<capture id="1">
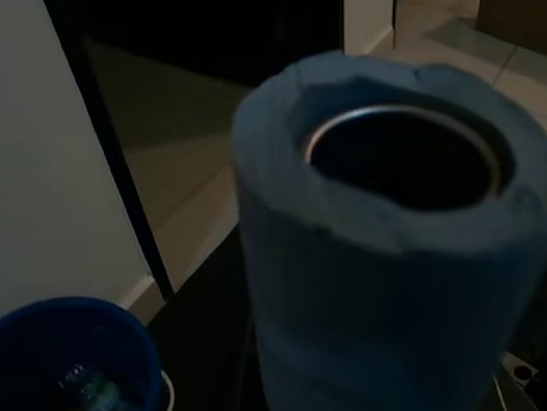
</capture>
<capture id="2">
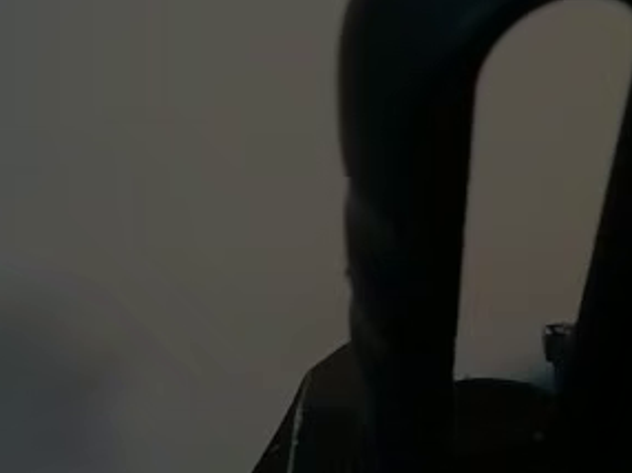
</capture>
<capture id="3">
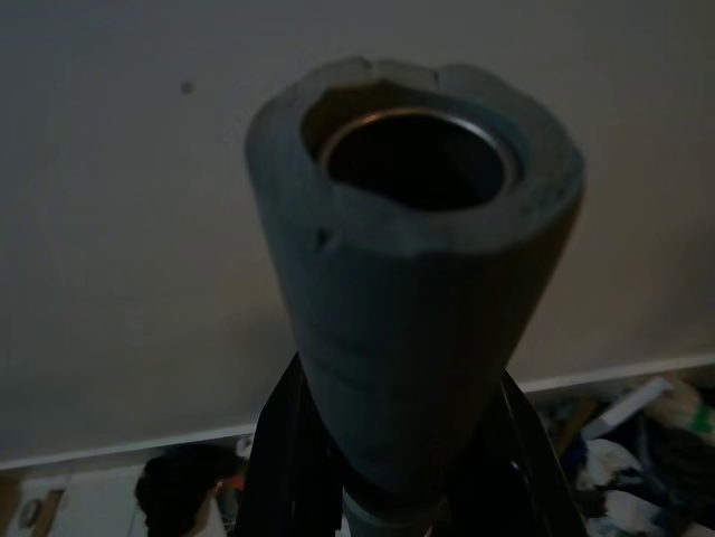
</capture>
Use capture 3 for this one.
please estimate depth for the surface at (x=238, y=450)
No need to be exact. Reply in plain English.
The camera is 77 cm from the surface at (x=238, y=450).

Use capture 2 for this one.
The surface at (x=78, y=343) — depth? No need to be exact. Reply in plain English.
43 cm or so.

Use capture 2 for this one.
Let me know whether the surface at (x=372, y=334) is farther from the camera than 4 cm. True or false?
true

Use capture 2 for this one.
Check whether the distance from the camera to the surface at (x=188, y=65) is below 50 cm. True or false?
true

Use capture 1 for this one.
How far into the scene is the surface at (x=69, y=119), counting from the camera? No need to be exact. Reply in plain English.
Depth: 75 cm.

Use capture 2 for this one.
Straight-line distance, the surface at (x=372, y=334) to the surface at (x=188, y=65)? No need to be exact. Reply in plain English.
Just about 27 cm.

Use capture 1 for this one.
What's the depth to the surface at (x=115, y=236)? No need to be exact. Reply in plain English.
About 88 cm from the camera.

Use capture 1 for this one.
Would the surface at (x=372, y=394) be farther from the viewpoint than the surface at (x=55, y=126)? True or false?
false

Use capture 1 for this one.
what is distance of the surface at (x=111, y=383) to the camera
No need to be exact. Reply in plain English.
I'd estimate 79 cm.

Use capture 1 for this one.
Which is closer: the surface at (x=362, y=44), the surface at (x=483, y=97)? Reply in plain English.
The nearer one is the surface at (x=483, y=97).

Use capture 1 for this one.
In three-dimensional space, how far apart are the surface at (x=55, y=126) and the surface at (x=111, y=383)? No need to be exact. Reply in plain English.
About 35 cm, straight-line.

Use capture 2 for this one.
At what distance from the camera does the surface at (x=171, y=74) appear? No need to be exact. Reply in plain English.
I'd say 32 cm.

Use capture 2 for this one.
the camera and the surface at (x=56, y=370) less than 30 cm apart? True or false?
false

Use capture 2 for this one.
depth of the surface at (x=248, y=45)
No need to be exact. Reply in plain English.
31 cm.

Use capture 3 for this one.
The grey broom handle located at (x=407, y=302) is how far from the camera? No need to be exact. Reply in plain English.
It's about 5 cm away.

